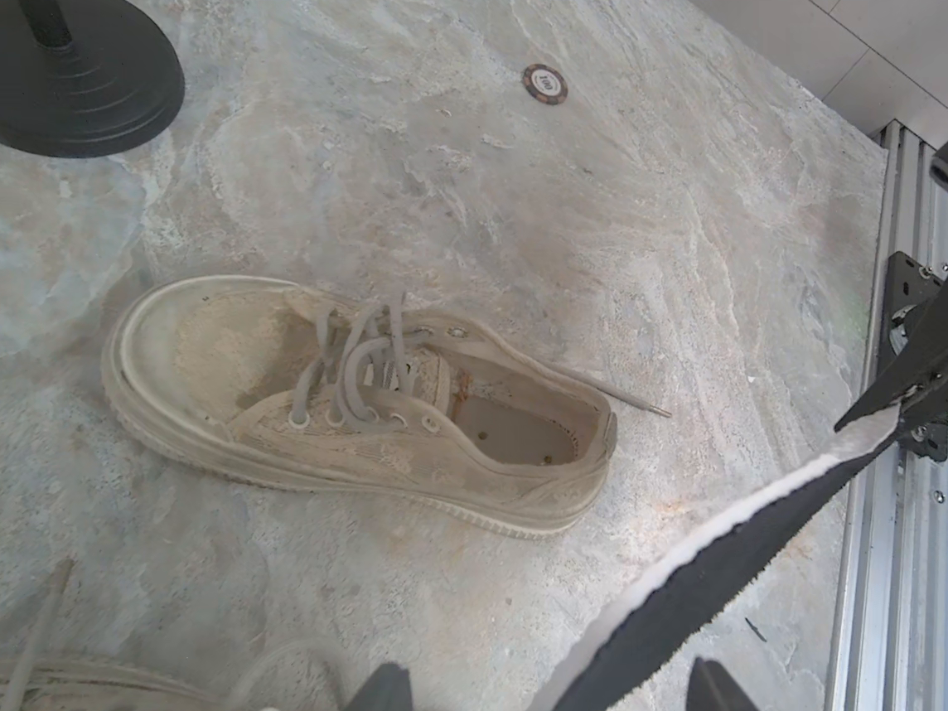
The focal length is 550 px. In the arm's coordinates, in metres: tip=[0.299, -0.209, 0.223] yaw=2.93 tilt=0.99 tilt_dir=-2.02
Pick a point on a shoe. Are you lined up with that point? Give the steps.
Shoe: at (276, 385)
Spot straight below the gripper: (408, 676)
Gap right in the image ≈ -0.080 m
Gap up in the image ≈ 0.114 m
Image right, in the arm's axes = (cos(yaw), sin(yaw)) = (cos(2.93), sin(2.93)) = (-0.978, 0.210)
Image up, in the arm's axes = (-sin(yaw), cos(yaw)) = (-0.210, -0.978)
Move = gap right * image right + gap up * image up = -0.080 * (-0.978, 0.210) + 0.114 * (-0.210, -0.978) = (0.054, -0.128) m
Goal = tip + move = (0.299, -0.209) + (0.054, -0.128) = (0.353, -0.337) m
Distance to move = sqrt(0.054^2 + (-0.128)^2) = 0.139 m
Lined up (within 0.02 m)? 0.139 >= 0.02, so no
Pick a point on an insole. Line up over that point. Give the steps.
Insole: at (514, 437)
Spot straight below the gripper: (408, 676)
Gap right in the image ≈ 0.040 m
Gap up in the image ≈ 0.108 m
Image right, in the arm's axes = (cos(yaw), sin(yaw)) = (cos(2.93), sin(2.93)) = (-0.978, 0.210)
Image up, in the arm's axes = (-sin(yaw), cos(yaw)) = (-0.210, -0.978)
Move = gap right * image right + gap up * image up = 0.040 * (-0.978, 0.210) + 0.108 * (-0.210, -0.978) = (-0.062, -0.097) m
Goal = tip + move = (0.299, -0.209) + (-0.062, -0.097) = (0.237, -0.306) m
Distance to move = sqrt((-0.062)^2 + (-0.097)^2) = 0.115 m
Lined up before the move (within 0.02 m)? 0.115 >= 0.02, so no
